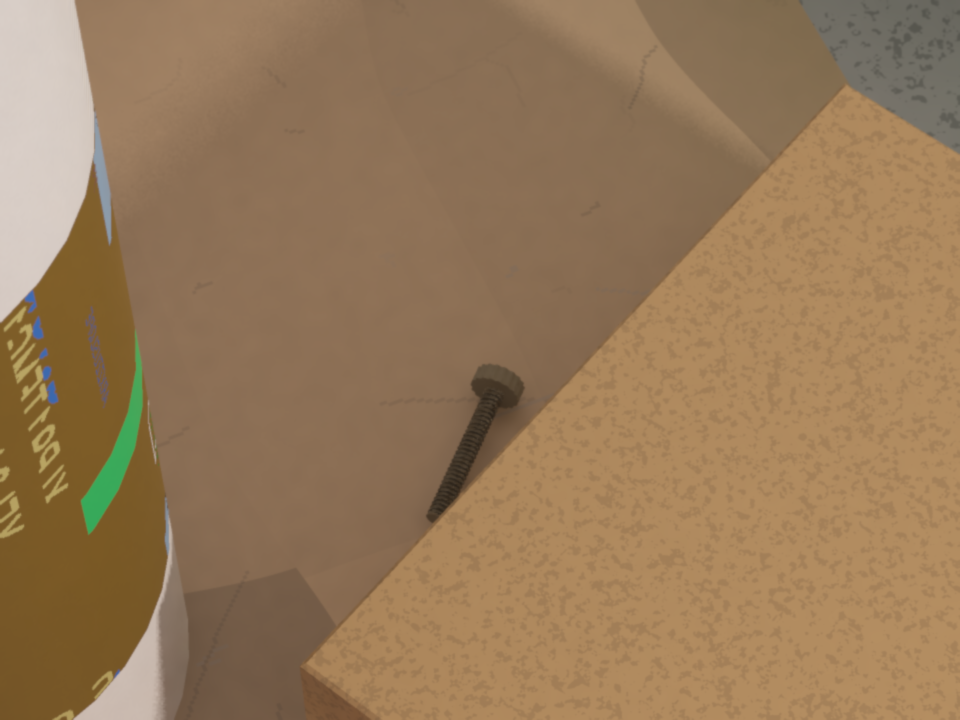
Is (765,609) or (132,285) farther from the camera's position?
(132,285)

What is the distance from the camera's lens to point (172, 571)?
22.06 inches

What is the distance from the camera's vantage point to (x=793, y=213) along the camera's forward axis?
576 mm

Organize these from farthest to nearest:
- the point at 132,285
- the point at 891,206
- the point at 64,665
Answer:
the point at 132,285, the point at 891,206, the point at 64,665

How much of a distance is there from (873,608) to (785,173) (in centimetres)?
8.7

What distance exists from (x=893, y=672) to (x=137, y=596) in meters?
0.123

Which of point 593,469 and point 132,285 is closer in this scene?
point 593,469

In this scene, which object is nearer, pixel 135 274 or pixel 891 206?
pixel 891 206

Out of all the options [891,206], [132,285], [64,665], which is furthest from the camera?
[132,285]

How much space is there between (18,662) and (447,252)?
15.4 cm

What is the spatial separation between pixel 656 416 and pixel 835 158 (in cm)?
6.3

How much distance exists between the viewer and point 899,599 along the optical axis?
1.756ft

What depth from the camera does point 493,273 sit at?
2.071 feet

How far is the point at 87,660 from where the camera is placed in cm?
52.8

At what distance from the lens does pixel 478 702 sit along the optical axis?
526 mm

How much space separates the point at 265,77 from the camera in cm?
65.7

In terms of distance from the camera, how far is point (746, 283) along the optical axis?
0.568 meters

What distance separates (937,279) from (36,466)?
173 mm

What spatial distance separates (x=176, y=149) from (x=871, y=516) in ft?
0.576

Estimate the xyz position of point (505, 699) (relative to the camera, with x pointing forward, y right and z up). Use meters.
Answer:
(0.526, 0.004, -0.054)

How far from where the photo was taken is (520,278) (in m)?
0.631

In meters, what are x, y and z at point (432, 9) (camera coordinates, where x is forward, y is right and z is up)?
(0.665, -0.010, 0.071)

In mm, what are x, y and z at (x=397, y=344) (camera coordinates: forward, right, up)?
(623, -16, 3)
